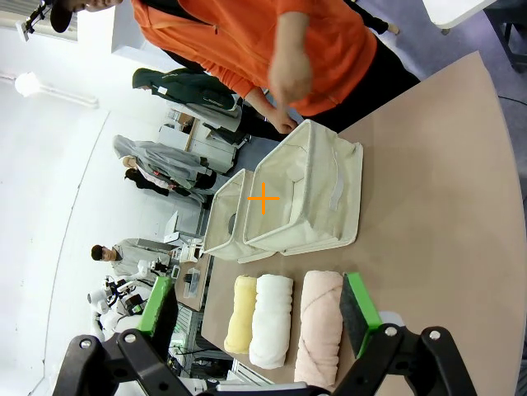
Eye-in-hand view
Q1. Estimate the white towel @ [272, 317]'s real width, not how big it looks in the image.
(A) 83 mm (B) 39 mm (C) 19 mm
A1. A

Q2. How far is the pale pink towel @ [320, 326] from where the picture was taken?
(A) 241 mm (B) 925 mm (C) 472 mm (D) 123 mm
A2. C

